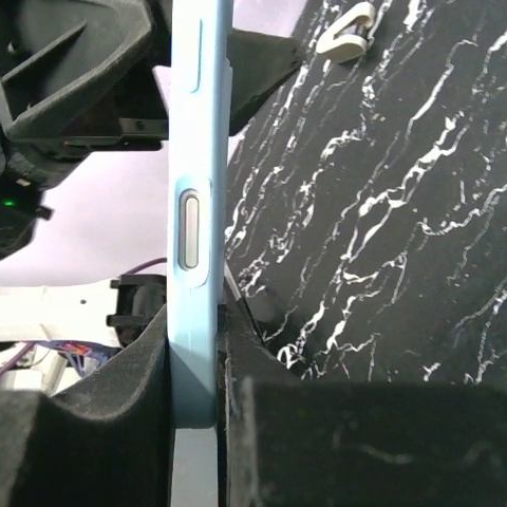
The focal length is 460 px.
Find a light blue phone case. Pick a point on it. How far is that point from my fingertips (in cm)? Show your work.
Where the fingertips would meet: pixel (199, 312), depth ≈ 14.9 cm
Light blue phone case: pixel (195, 31), depth ≈ 10.4 cm
Ahead = object depth − fingertip depth = 10.4 − 14.9 = -4.5 cm
Right of the fingertips ≈ 0.2 cm
Down from the fingertips ≈ -6.9 cm
Straight-line distance = √(ahead² + right² + down²) = √((-4.5)² + 0.2² + (-6.9)²) = 8.2 cm
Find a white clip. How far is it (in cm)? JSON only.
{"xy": [342, 44], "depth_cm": 47.6}
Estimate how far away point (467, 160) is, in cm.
32.6
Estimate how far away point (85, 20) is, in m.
0.18
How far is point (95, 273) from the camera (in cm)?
82.4
